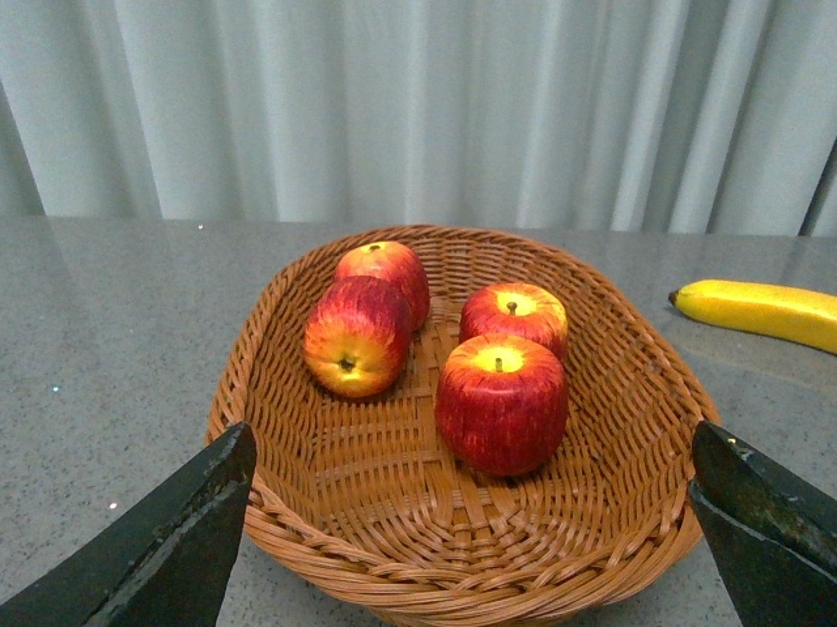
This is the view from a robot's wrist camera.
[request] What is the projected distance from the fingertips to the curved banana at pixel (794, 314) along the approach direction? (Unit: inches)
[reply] I'd say 11.1 inches.
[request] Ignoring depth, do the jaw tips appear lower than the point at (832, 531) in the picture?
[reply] No.
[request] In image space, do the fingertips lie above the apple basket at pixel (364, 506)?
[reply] Yes.
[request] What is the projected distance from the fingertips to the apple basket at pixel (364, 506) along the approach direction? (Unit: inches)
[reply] I'd say 3.8 inches.
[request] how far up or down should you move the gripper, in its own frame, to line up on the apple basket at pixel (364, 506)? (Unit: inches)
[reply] The gripper should go 5.3 inches down.
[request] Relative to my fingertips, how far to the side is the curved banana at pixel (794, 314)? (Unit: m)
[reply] 0.292 meters to the right, approximately.
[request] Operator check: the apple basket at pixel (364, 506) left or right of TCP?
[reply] Left, judging by the image.
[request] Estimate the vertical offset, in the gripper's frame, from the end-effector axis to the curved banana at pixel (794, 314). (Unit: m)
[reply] Shift 0.132 meters down.
